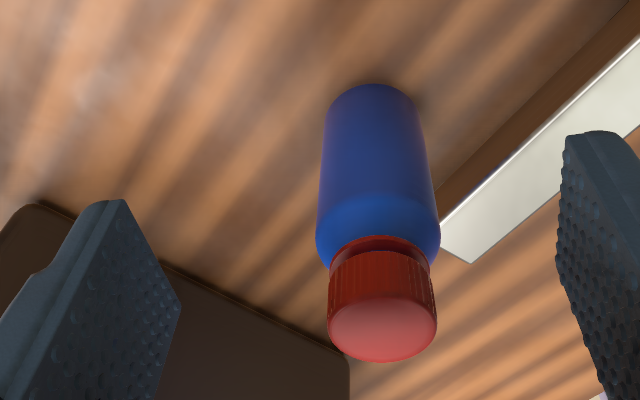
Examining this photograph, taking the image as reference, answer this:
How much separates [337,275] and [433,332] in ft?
0.078

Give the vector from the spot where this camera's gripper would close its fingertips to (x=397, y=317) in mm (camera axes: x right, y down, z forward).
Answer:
(10, 17, -14)

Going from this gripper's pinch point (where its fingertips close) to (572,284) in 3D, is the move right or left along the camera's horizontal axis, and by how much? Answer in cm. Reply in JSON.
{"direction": "right", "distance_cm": 4.9}

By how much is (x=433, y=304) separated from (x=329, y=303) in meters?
0.022

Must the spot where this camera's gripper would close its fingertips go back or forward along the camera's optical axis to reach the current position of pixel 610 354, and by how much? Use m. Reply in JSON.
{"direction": "back", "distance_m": 0.029}

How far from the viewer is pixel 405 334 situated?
121 mm

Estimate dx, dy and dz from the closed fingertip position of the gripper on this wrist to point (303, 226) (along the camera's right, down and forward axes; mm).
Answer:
(-12, 3, 87)

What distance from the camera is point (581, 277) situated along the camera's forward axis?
4.47 inches

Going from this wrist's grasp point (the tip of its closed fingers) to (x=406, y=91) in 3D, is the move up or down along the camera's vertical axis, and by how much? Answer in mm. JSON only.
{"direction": "up", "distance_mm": 42}

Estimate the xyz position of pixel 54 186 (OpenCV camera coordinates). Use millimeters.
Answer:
(-100, -5, 212)

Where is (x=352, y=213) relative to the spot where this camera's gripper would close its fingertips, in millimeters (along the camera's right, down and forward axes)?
(2, -4, 1)

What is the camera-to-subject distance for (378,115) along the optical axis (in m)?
0.161

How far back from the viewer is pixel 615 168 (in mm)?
100

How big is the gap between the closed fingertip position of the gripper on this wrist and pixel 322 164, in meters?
0.035

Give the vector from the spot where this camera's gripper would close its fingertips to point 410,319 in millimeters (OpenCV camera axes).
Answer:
(13, 18, -13)

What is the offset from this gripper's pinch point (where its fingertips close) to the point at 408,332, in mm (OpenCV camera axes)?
(13, 21, -11)

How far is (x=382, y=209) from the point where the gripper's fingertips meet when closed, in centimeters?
1.0

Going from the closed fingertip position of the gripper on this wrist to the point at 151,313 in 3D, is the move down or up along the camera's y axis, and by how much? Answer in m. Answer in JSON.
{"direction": "down", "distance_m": 0.019}

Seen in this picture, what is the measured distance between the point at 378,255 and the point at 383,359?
2.5 centimetres

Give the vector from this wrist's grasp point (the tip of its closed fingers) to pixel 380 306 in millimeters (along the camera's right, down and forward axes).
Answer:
(6, 14, -16)
